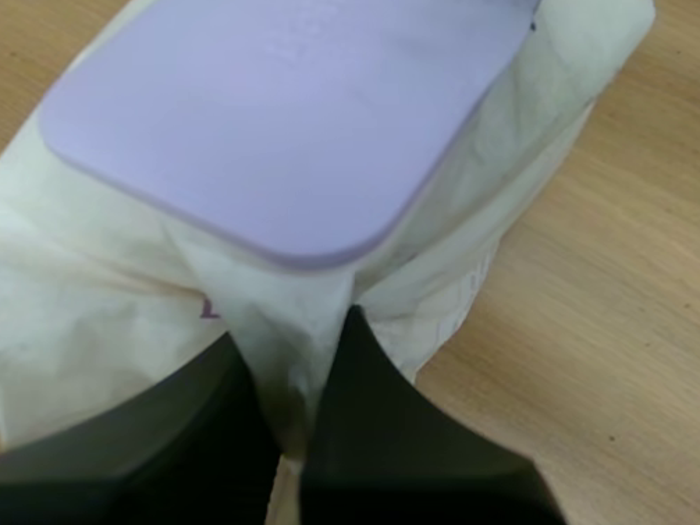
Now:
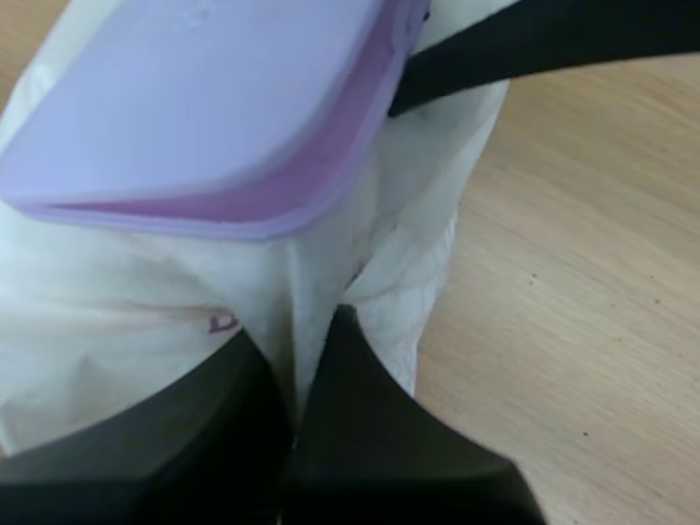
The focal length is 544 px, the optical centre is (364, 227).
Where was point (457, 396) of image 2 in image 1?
[482, 396]
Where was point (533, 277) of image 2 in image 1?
[560, 279]
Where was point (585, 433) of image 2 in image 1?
[611, 438]
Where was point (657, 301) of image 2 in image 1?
[686, 306]
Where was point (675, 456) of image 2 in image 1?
out of view
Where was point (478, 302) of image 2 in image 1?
[504, 303]
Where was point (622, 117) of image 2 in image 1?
[653, 118]
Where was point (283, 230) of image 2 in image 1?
moved
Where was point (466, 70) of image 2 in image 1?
moved
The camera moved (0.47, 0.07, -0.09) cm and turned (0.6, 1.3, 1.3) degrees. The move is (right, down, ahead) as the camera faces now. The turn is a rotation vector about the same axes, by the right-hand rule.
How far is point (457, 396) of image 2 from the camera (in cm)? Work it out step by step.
Match in image 1: (482, 396)
Lens distortion: small
Without the rotation = (482, 396) rotated by (-0.6, -1.3, -1.3) degrees = (473, 399)
Parallax in x = 473 - 457 = 16 px
Pixels from centre = 473 - 364 = 109 px
Depth = (focal length · move right - pixels from centre · move ahead) / parallax = (544 · 0.47 - 109 · (-0.09)) / 16 = (255.68 - (-9.81)) / 16 = 265.49 / 16 = 16.6 cm
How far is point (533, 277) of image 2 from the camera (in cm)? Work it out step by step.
Match in image 1: (560, 279)
Lens distortion: small
Without the rotation = (560, 279) rotated by (-0.6, -1.3, -1.3) degrees = (548, 280)
Parallax in x = 548 - 533 = 15 px
Pixels from centre = 548 - 364 = 184 px
Depth = (focal length · move right - pixels from centre · move ahead) / parallax = (544 · 0.47 - 184 · (-0.09)) / 15 = (255.68 - (-16.56)) / 15 = 272.24 / 15 = 18.1 cm
